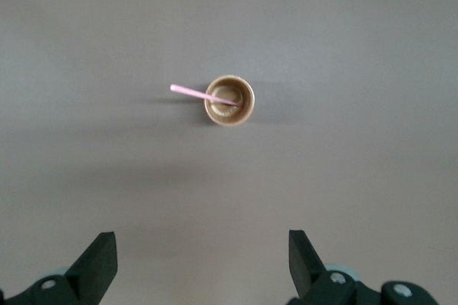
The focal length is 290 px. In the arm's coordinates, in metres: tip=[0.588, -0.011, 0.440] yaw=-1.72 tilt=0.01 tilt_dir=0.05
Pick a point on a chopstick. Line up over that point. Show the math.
Chopstick: pixel (203, 94)
Where the gripper would land: (215, 136)
Error right in the picture ≈ -0.016 m
Error up in the picture ≈ 0.082 m
Picture right, in the arm's axes = (cos(yaw), sin(yaw)) = (cos(-1.72), sin(-1.72)) = (-0.149, -0.989)
Picture up, in the arm's axes = (-sin(yaw), cos(yaw)) = (0.989, -0.149)
Move = error right × picture right + error up × picture up = -0.016 × (-0.149, -0.989) + 0.082 × (0.989, -0.149) = (0.083, 0.004) m
Goal = tip + move = (0.588, -0.011) + (0.083, 0.004) = (0.671, -0.007) m
Distance to move = √(0.083² + 0.004²) = 0.083 m
Lined up before moving (within 0.02 m)? 0.083 ≥ 0.02, so no
